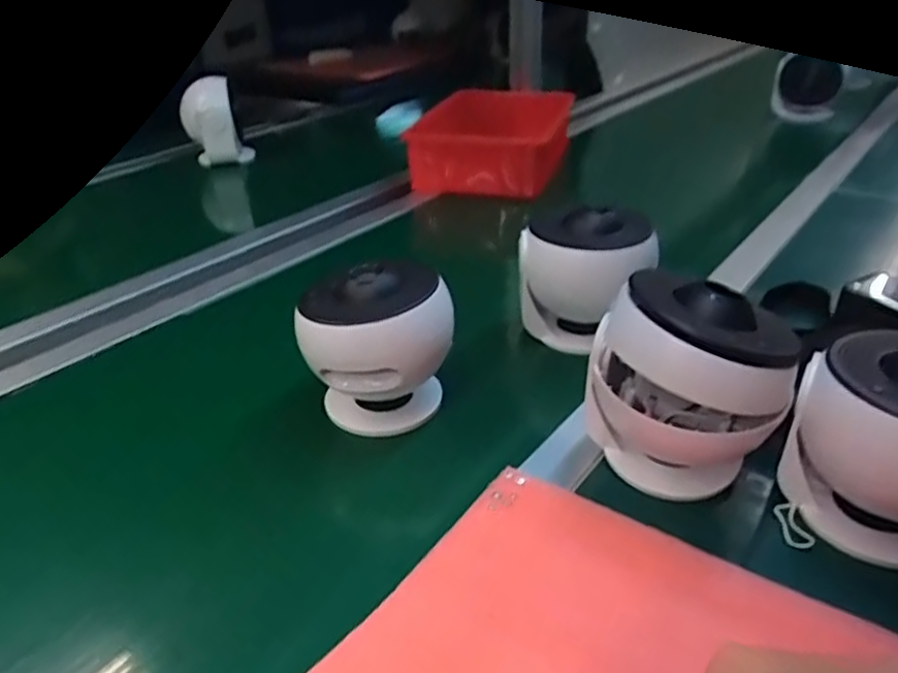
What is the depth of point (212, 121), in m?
1.120
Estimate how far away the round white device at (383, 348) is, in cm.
50.8
